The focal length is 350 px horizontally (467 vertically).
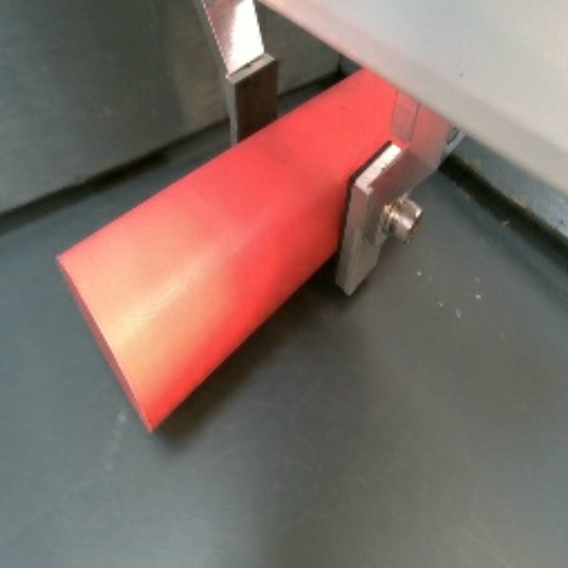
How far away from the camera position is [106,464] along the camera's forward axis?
10.3cm

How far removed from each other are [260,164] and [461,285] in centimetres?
9.2

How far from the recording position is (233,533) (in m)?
0.10

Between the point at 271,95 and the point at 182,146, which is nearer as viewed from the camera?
the point at 271,95

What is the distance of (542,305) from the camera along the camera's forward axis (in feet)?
0.48

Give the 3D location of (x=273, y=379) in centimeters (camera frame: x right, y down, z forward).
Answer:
(-0.3, 2.5, 12.1)

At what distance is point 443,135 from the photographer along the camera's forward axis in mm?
105

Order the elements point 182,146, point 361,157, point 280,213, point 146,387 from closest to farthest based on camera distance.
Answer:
point 146,387 → point 280,213 → point 361,157 → point 182,146

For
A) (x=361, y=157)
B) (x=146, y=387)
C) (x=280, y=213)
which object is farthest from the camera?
(x=361, y=157)

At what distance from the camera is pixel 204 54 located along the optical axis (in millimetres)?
181

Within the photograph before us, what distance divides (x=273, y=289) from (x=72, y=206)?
4.13 inches

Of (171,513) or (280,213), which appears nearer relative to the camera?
(171,513)

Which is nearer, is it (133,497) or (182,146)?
(133,497)

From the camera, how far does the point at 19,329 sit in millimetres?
125

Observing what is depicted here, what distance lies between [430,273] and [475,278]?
19 millimetres

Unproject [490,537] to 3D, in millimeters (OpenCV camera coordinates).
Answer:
(59, 54, 100)

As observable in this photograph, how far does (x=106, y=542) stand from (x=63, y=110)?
13.5 cm

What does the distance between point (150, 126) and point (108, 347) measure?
0.11 metres

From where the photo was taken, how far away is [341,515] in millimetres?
100

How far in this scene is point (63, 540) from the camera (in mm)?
93

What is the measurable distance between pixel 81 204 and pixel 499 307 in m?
0.19

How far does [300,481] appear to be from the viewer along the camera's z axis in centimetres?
10.4

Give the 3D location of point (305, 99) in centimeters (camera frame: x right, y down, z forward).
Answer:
(1.3, -8.5, 21.5)
